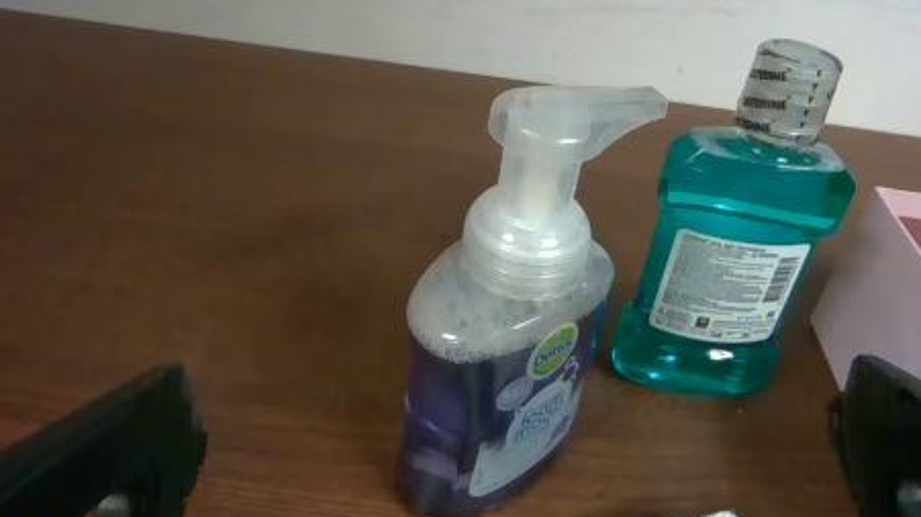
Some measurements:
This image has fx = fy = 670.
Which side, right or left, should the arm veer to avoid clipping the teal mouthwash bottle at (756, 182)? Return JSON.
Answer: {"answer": "left"}
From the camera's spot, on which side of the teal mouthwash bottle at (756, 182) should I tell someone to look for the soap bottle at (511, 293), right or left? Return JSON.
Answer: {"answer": "left"}
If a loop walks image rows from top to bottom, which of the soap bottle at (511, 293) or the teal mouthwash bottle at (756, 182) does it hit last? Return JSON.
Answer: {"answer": "the soap bottle"}
